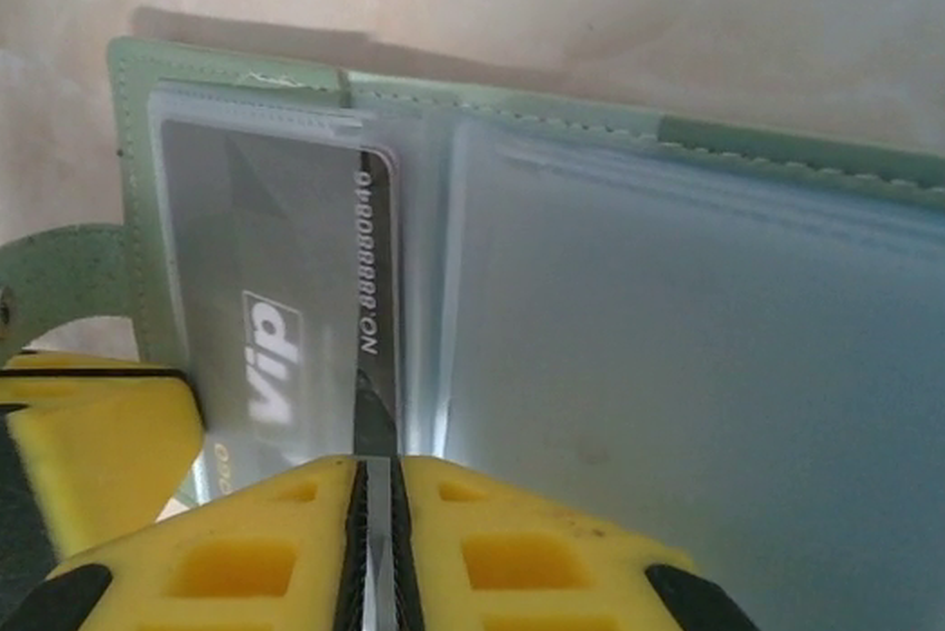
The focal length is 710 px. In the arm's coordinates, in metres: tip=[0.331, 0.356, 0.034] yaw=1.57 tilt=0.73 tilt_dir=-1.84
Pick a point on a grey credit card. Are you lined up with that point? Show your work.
Grey credit card: at (277, 270)
Spot straight below the gripper: (455, 434)
Error right in the picture ~ -0.034 m
Error up in the picture ~ 0.020 m
Picture right, in the arm's axes = (cos(yaw), sin(yaw)) = (cos(1.57), sin(1.57)) = (0.001, 1.000)
Picture up, in the arm's axes = (-sin(yaw), cos(yaw)) = (-1.000, 0.001)
Move = error right * picture right + error up * picture up = -0.034 * (0.001, 1.000) + 0.020 * (-1.000, 0.001) = (-0.020, -0.034) m
Target = tip + move = (0.331, 0.356) + (-0.020, -0.034) = (0.311, 0.322) m
Distance to move = sqrt((-0.020)**2 + (-0.034)**2) = 0.039 m
Lined up (within 0.02 m)? 0.039 >= 0.02, so no
